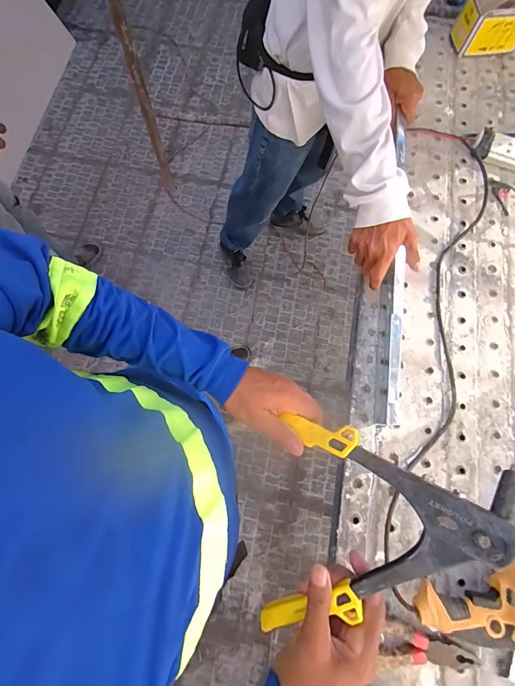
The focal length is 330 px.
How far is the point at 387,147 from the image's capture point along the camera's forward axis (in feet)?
1.517

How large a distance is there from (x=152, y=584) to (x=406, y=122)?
2.672 ft

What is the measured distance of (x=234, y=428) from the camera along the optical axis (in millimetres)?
1406

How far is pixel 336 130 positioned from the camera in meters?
0.476

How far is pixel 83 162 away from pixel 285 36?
5.085 feet

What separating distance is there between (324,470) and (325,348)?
1.652ft

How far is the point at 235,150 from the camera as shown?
173.0cm

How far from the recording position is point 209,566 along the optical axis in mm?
292

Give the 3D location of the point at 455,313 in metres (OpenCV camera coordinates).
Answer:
(0.356, -0.057, 0.598)

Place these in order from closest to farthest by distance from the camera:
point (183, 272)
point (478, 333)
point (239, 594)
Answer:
point (478, 333)
point (239, 594)
point (183, 272)

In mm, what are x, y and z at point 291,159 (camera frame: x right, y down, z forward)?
(98, -534, 900)

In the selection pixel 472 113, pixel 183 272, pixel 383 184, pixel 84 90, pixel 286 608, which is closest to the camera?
pixel 286 608

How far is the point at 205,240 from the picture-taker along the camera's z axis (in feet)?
5.317

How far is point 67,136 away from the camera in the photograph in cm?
171.5

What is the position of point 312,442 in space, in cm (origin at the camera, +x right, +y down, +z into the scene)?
(5.9, 10.7, 37.2)

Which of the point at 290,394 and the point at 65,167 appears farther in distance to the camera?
the point at 65,167

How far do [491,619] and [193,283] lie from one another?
1413mm

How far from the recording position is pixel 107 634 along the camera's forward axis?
0.611 ft

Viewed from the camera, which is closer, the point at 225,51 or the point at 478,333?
the point at 478,333

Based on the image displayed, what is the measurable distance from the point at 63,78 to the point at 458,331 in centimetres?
246.4

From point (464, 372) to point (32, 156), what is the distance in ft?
7.167

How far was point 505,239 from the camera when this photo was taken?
63.2 centimetres
